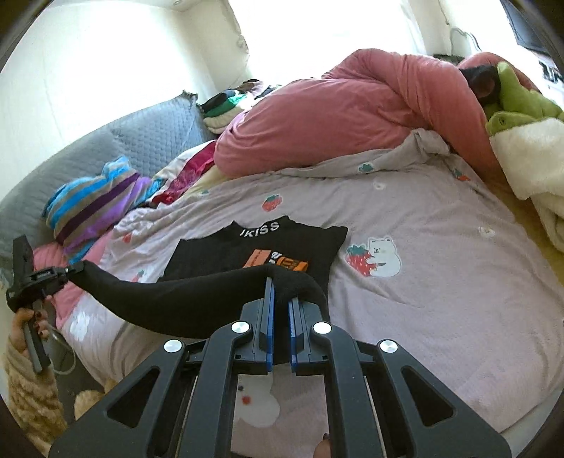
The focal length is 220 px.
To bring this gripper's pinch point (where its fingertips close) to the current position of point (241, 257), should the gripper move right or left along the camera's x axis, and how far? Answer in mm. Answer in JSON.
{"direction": "left", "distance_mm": 78}

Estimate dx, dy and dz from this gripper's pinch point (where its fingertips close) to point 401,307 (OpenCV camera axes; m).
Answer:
(0.154, 0.060, 0.104)

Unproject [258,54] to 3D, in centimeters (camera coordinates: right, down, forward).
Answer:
(-28.0, -224.1, 204.9)

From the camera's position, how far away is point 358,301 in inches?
10.56

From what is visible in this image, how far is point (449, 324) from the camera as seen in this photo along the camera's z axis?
183 millimetres

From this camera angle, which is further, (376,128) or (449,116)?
(376,128)

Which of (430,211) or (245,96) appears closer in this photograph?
(430,211)

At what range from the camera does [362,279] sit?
0.949ft

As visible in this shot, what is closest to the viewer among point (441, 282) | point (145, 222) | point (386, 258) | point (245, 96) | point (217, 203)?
point (441, 282)

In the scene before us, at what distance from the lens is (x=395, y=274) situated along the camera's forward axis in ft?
0.92

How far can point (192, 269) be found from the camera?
0.42 metres

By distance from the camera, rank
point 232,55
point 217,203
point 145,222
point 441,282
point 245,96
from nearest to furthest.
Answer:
1. point 441,282
2. point 217,203
3. point 145,222
4. point 245,96
5. point 232,55

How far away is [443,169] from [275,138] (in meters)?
0.47

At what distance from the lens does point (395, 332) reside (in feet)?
0.69

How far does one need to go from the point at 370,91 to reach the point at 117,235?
0.97 m

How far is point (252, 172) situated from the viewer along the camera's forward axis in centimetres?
72.5

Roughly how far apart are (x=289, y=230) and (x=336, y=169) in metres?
0.23

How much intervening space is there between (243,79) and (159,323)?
9.936 ft

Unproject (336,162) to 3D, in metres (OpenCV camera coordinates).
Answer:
(0.145, -0.180, 0.528)

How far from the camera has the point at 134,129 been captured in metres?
1.12

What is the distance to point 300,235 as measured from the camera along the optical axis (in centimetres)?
41.4

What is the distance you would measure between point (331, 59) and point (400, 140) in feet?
7.89

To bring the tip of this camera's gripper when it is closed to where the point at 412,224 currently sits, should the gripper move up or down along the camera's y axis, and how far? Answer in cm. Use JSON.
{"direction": "up", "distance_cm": 5.0}

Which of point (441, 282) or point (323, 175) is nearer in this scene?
point (441, 282)

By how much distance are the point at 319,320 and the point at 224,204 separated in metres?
0.60

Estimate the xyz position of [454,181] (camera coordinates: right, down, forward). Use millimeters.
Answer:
(397, -114, 363)

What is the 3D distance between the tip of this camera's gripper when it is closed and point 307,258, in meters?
0.23
